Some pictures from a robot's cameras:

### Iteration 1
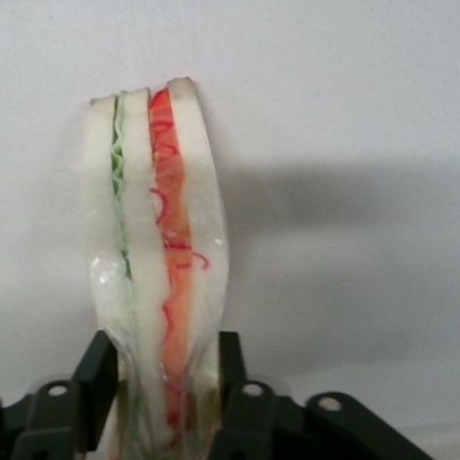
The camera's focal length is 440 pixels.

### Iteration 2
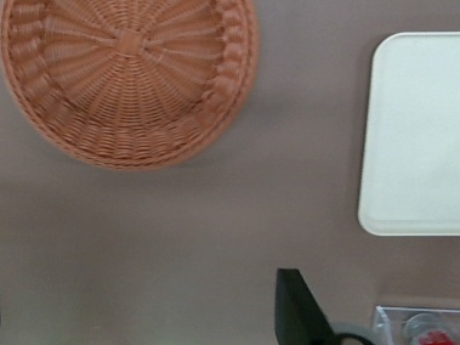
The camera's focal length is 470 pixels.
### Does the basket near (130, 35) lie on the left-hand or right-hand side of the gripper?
left

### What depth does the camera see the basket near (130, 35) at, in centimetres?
about 56.2 centimetres

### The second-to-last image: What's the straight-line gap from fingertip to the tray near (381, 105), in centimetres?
about 14.1 centimetres

